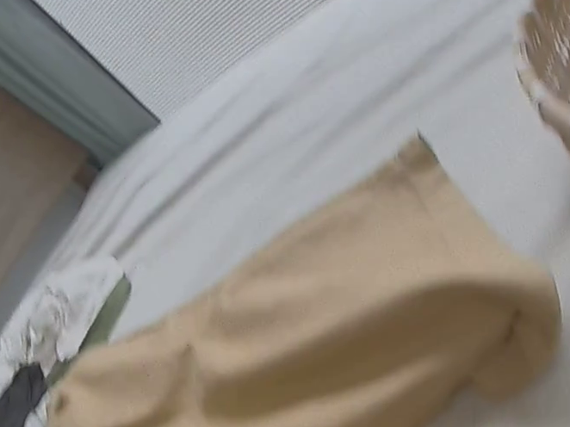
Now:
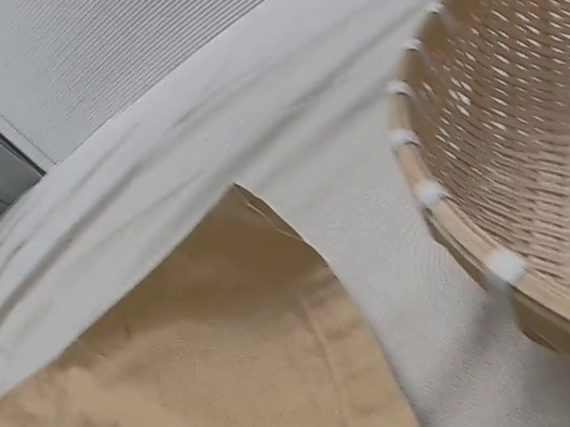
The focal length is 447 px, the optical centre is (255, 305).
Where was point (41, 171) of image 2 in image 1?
[155, 116]
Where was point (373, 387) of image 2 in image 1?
[493, 243]
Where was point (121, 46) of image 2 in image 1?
[239, 3]
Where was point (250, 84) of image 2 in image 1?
[375, 40]
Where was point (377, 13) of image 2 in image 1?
out of view
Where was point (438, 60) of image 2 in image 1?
[546, 22]
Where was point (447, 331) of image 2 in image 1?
[546, 213]
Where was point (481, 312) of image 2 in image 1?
out of view
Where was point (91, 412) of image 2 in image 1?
[256, 280]
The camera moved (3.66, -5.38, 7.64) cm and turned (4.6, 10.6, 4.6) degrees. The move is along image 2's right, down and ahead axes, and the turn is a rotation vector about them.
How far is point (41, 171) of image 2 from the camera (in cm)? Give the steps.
In image 1: (155, 116)
Lens distortion: too large to triangulate
Depth ≈ 124.8 cm
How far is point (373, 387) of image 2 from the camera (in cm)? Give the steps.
In image 1: (493, 243)
Lens distortion: too large to triangulate
Depth ≈ 16.5 cm
